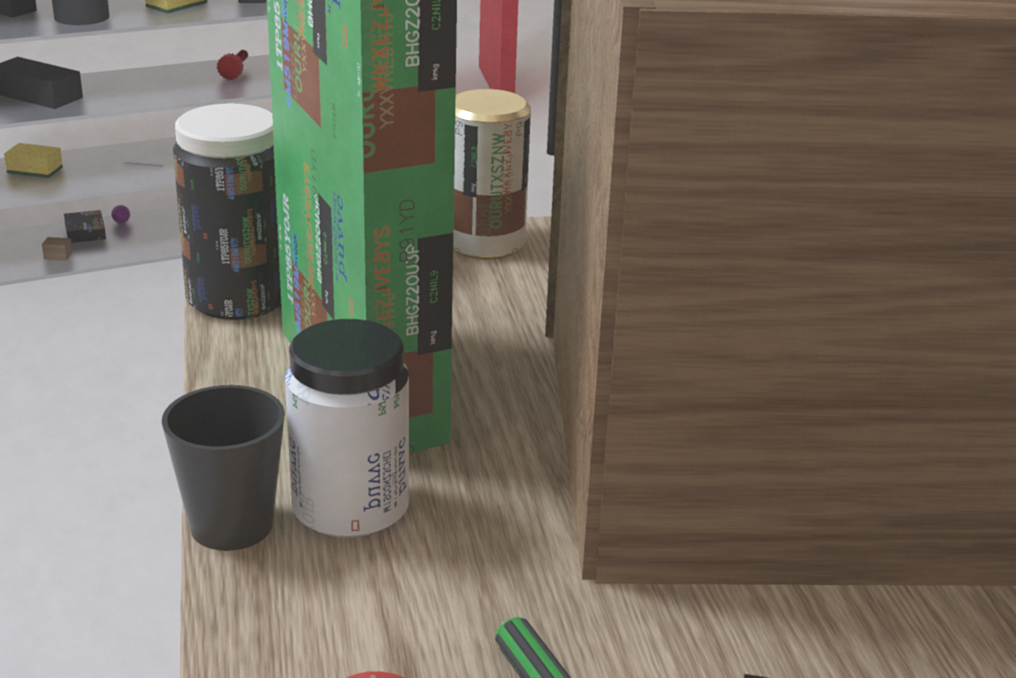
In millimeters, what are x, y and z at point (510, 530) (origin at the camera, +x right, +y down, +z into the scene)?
(2, 112, 845)

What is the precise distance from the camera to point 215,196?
1004 mm

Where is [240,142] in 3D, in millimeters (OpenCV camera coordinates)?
(-183, -134, 990)

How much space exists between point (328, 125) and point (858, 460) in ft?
1.175

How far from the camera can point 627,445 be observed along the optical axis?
761 millimetres

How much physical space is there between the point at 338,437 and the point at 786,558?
0.839ft

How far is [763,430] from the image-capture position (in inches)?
29.88

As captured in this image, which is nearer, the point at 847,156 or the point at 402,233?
the point at 847,156

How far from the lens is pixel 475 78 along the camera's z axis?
377.1 cm

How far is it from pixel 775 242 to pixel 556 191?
0.304 m

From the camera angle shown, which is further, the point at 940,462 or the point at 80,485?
the point at 80,485

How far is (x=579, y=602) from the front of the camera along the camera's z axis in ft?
2.594

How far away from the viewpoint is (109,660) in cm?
180.7

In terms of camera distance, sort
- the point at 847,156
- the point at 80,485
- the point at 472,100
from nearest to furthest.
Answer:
the point at 847,156, the point at 472,100, the point at 80,485

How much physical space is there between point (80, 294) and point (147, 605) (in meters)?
0.922

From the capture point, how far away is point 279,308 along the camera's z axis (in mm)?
1075

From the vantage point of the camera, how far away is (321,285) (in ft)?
3.037
